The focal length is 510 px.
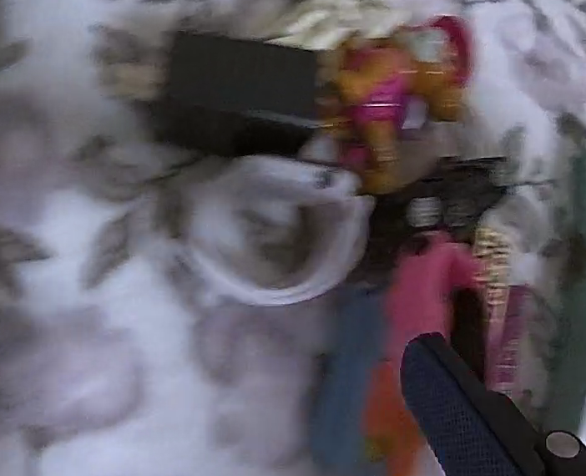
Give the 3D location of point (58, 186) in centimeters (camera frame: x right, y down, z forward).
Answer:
(-7.7, -1.6, 15.6)

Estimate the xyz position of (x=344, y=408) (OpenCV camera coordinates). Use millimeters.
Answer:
(19, 57, 167)

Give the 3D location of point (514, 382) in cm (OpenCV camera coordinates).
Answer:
(10.4, 6.7, 21.6)

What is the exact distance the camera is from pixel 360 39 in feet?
0.598

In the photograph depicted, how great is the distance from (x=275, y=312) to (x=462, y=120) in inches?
4.97

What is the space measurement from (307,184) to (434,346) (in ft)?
0.223

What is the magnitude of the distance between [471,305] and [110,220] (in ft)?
0.430

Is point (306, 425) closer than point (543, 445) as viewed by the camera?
No

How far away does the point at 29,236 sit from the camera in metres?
0.150

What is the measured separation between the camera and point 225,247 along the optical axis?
6.93 inches

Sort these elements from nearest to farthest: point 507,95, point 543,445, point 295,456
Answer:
1. point 543,445
2. point 295,456
3. point 507,95

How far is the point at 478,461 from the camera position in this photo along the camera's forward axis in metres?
0.084

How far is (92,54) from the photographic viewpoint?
168 millimetres

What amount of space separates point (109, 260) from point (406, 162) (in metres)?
0.124

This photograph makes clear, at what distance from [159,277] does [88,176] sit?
42mm

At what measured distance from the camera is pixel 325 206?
0.192m

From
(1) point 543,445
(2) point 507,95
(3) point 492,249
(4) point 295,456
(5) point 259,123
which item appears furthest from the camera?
(2) point 507,95

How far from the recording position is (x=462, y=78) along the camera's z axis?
19.2cm

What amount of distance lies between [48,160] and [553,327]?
238 millimetres

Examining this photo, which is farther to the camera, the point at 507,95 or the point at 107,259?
the point at 507,95

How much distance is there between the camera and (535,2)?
0.898ft

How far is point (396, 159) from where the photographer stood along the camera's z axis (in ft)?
0.682

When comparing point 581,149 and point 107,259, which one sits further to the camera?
point 581,149
